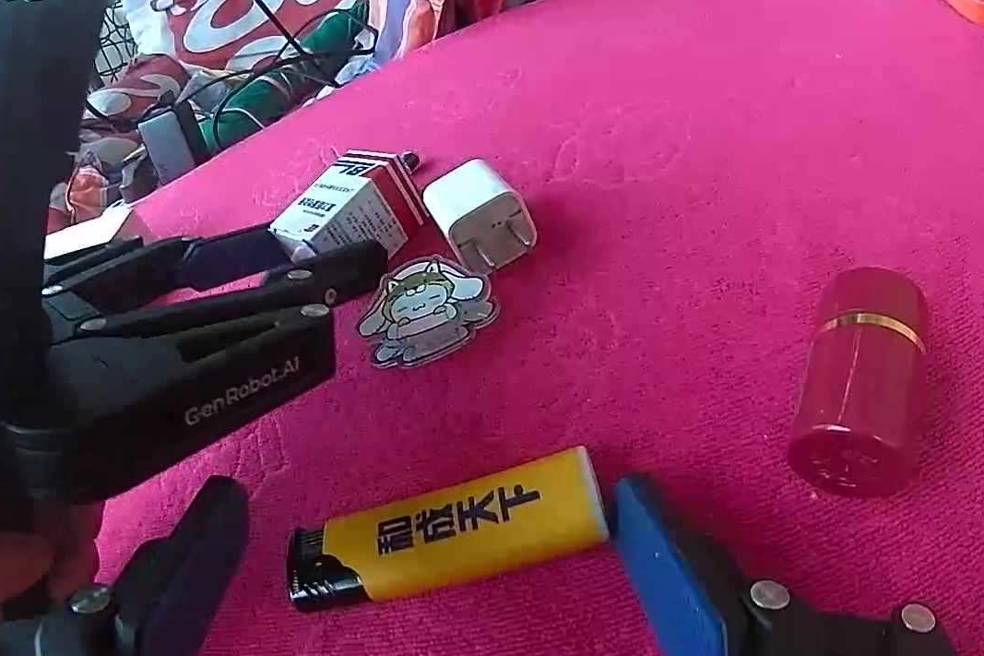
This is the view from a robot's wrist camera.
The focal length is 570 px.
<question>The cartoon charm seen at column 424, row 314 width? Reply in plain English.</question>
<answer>The true width of the cartoon charm seen at column 424, row 314 is 0.039 meters.</answer>
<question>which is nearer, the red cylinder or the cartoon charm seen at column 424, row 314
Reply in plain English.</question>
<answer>Measured from the camera, the closer of the red cylinder and the cartoon charm seen at column 424, row 314 is the red cylinder.</answer>
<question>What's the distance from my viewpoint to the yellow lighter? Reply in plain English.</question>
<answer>The image puts the yellow lighter at a depth of 0.113 meters.</answer>
